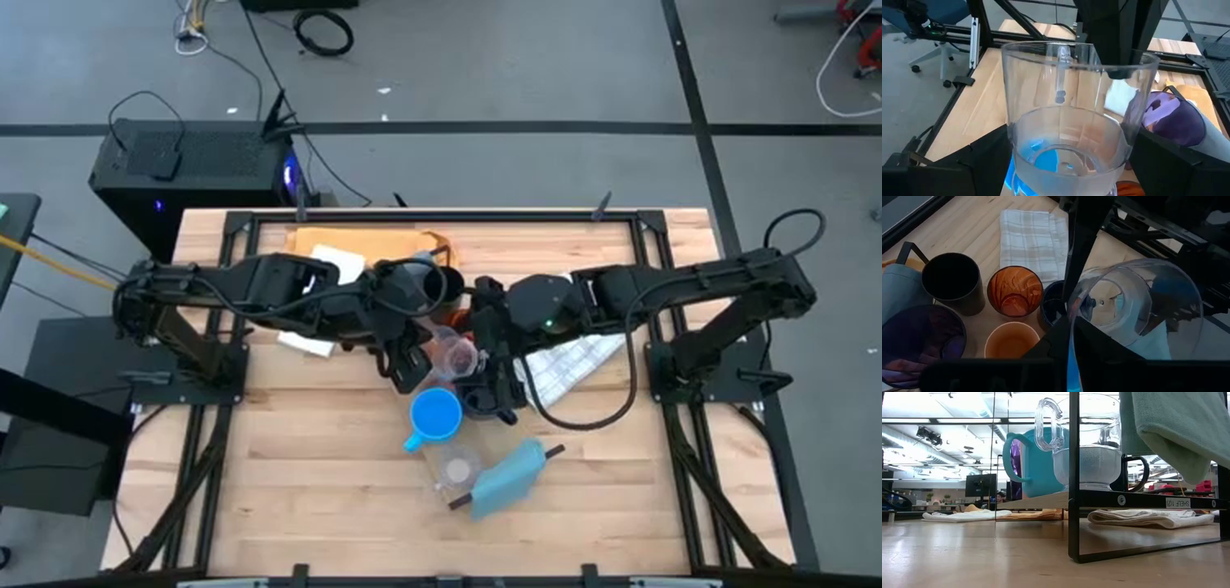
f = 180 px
Q: The purple tumbler located at (920, 340) or the white checked cloth located at (1031, 242) — which is the hand nearer to?
A: the purple tumbler
B: the white checked cloth
A: A: the purple tumbler
Q: The black cup located at (952, 280): still ahead of the fingertips after they advance 40 cm in the direction they face?
A: No
B: Yes
A: A: No
Q: Say the depth of the dark navy mug located at (1052, 308).
A: 168.9 cm
B: 58.6 cm
C: 34.5 cm
D: 99.5 cm
A: C: 34.5 cm
Q: With respect to the gripper, is the dark navy mug located at (1052, 308) located on the left or on the right?
A: left
B: right
A: A: left
